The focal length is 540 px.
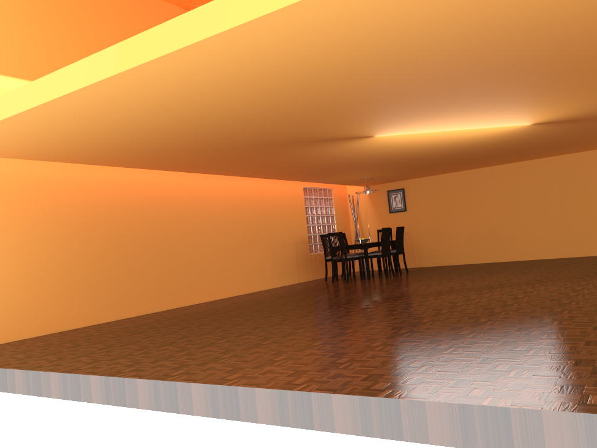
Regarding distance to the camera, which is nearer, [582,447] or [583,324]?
[582,447]

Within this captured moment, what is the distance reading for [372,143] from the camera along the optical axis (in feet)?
20.0

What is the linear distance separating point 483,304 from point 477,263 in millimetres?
5441

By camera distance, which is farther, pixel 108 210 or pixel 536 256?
pixel 536 256

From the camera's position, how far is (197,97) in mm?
3680

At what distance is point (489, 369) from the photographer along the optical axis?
2457 mm

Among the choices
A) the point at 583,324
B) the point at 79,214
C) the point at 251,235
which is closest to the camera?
the point at 583,324

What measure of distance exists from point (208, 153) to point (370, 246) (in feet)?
12.8

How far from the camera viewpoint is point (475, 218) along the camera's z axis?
985 centimetres

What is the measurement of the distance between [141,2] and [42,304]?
4.08 m

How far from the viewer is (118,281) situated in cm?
635

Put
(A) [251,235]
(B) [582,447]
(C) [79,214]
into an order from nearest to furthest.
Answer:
(B) [582,447] → (C) [79,214] → (A) [251,235]

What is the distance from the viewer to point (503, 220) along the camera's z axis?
31.4 feet

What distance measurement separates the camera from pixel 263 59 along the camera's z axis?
3.06 m

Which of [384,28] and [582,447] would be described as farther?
[384,28]

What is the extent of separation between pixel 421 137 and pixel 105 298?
4.01 meters

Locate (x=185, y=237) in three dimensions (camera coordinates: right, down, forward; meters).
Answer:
(-1.53, 0.18, 7.32)

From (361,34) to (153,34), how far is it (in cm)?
111

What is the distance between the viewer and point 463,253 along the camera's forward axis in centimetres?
998

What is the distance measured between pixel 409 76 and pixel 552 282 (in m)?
3.15

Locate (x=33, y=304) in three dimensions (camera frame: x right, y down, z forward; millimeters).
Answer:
(-2677, 816, 5474)

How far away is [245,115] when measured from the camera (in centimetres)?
429

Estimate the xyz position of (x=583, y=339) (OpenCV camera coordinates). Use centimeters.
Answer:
(151, 61, 287)
